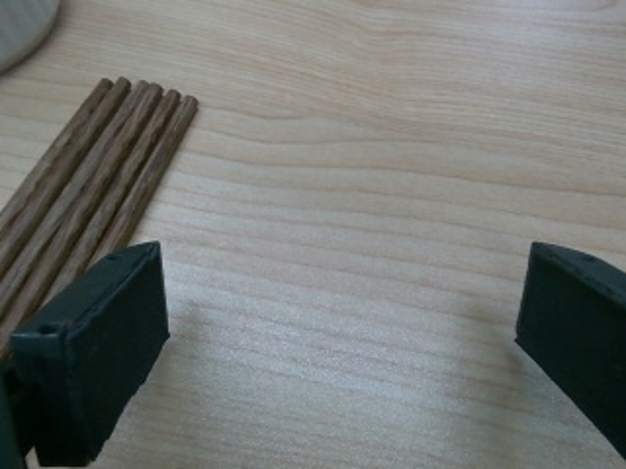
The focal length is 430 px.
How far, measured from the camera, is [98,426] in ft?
0.208

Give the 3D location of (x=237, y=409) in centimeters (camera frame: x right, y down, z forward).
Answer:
(-1.7, 4.0, 9.6)

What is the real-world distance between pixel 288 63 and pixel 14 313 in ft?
0.369

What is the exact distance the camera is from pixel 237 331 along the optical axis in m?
0.105

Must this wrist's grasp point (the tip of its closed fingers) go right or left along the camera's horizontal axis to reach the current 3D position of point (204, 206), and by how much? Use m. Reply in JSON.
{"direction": "left", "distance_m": 0.037}

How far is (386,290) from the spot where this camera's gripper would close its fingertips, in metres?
0.015

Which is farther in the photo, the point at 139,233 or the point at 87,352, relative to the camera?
the point at 139,233

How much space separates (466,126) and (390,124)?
2.5 cm

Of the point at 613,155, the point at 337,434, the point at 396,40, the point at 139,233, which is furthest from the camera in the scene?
the point at 396,40

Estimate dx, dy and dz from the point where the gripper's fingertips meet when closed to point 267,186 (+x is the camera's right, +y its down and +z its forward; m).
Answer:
(-0.020, -0.021, 0.012)

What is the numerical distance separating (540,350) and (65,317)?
0.275 feet

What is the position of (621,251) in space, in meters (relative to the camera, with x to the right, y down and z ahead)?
(0.086, 0.005, 0.120)

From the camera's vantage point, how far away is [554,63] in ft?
0.507

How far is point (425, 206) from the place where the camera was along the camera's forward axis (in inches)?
4.88

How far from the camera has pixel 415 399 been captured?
99 mm

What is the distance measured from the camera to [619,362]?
6.6 cm

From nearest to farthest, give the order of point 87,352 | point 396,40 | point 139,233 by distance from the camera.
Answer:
point 87,352
point 139,233
point 396,40

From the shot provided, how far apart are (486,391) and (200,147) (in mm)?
103

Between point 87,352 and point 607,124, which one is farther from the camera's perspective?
point 607,124

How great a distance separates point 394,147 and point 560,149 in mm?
53

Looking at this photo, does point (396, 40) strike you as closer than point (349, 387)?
No

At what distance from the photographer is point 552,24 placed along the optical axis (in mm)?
165

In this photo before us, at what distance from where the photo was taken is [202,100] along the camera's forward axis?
13.9 centimetres

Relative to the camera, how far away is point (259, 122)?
0.136 metres

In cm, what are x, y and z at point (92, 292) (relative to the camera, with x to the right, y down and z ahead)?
(-3.5, 0.9, 6.7)

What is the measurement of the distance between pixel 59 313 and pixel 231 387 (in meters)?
0.048

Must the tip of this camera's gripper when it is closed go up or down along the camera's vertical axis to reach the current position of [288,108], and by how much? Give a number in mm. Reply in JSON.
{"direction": "up", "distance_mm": 48}
